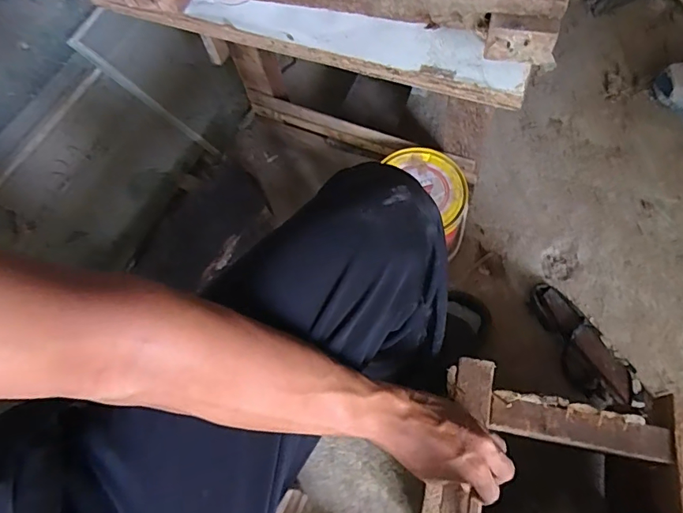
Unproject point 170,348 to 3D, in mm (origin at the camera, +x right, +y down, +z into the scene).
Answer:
(-87, 46, 263)

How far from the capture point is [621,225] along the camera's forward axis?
804 mm

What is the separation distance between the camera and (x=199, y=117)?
88.8 cm

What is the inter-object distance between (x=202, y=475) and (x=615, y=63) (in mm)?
1031

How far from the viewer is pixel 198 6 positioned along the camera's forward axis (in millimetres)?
466

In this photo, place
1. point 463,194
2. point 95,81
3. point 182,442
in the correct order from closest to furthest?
point 182,442 → point 463,194 → point 95,81

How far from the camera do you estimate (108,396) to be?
268 millimetres

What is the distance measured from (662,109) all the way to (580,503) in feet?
2.368

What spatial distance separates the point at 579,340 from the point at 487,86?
48.0 centimetres

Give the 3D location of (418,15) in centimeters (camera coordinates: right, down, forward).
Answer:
(6.7, -20.8, 38.0)

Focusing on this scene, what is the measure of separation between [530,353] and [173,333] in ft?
2.070

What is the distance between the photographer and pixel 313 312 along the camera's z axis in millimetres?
360

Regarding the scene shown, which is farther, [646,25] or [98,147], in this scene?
[646,25]

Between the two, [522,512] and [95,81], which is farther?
[95,81]

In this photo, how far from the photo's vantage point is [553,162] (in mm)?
856

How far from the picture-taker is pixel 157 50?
0.791 meters

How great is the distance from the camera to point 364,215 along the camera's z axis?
1.112 ft

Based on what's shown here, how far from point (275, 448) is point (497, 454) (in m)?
0.185

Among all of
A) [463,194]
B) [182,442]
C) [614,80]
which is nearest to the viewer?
[182,442]

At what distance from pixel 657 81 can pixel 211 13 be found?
33.21 inches

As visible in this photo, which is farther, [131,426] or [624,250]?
[624,250]

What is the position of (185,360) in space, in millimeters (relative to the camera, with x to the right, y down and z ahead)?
(-82, 54, 271)

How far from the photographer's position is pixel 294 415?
33.6cm
